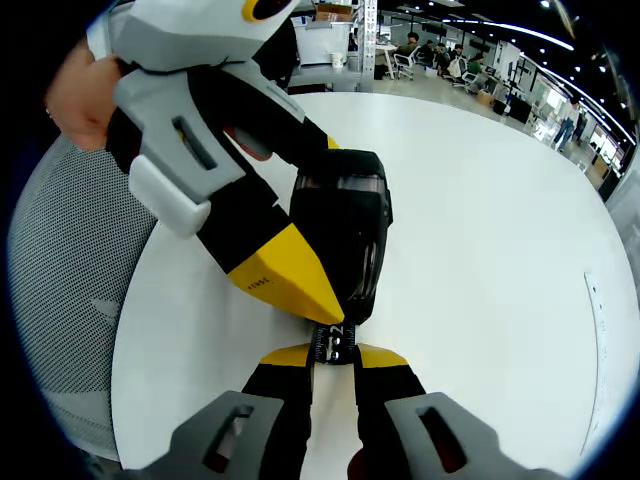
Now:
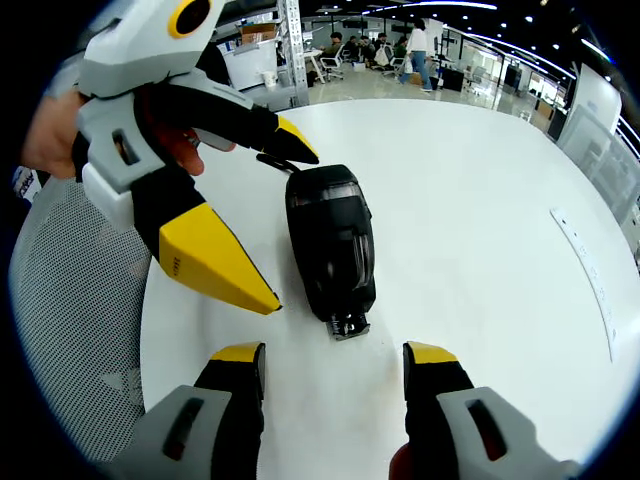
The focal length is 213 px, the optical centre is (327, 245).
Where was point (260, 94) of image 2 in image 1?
[326, 72]
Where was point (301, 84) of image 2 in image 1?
[368, 72]
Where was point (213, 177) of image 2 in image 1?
hidden
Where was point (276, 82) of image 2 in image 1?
[343, 65]
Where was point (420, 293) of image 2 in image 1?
[423, 321]
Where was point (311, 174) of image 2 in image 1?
[335, 157]
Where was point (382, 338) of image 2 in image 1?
hidden
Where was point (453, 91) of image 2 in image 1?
[518, 121]
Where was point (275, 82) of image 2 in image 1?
[342, 65]
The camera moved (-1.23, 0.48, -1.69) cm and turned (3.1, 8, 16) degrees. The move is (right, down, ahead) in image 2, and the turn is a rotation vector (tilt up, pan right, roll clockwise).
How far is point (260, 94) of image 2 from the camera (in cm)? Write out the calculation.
In image 1: (326, 72)
Lens distortion: too large to triangulate
Depth by eye ≈ 75.2 cm
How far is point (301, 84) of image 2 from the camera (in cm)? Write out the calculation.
In image 1: (368, 72)
Lens distortion: too large to triangulate
Depth by eye ≈ 72.2 cm
